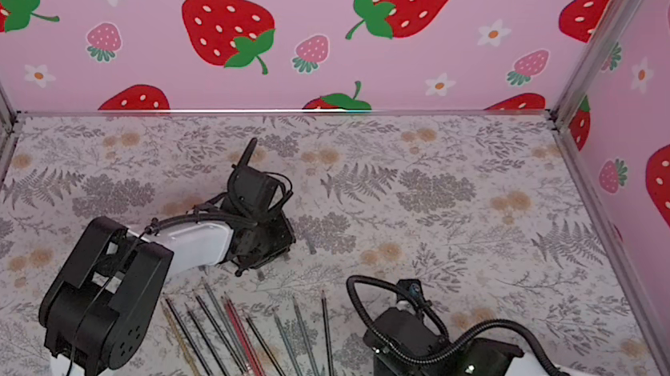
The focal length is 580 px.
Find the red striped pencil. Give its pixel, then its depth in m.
(260, 371), 0.889 m
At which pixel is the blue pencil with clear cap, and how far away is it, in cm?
(238, 351), 91.2 cm
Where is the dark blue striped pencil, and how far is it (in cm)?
(188, 310), 96.2 cm
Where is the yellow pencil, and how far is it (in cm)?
(171, 318), 94.7 cm
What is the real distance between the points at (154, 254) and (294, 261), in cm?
48.0
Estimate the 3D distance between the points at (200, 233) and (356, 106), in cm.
67.8
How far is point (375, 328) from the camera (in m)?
0.651
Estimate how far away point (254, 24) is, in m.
1.114
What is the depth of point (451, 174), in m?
1.143
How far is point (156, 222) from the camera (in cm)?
62.3
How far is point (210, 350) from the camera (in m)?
0.914
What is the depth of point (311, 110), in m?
1.274
